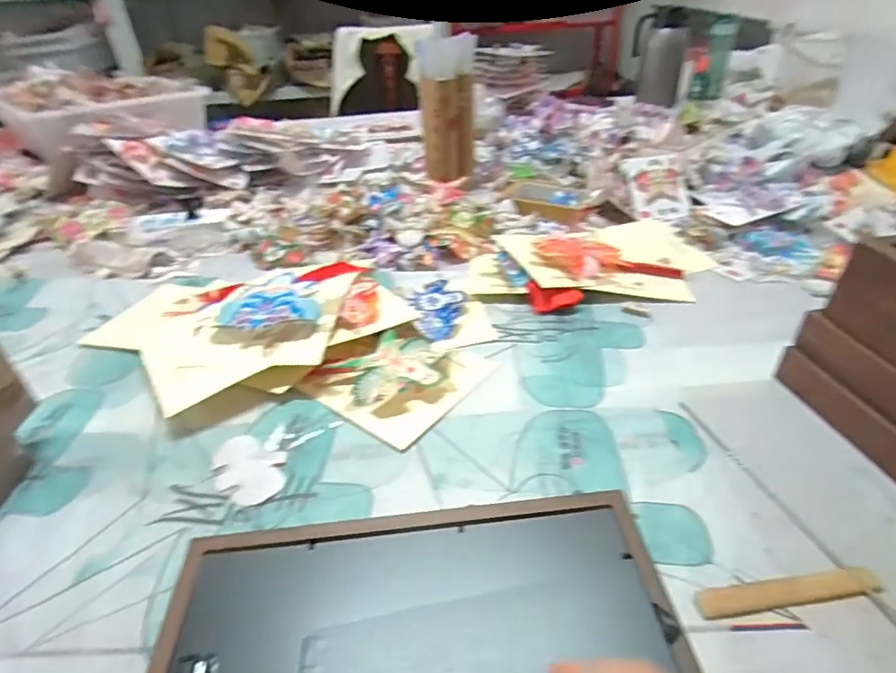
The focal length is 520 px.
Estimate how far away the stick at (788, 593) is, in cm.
39.3
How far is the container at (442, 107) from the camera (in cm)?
105.1
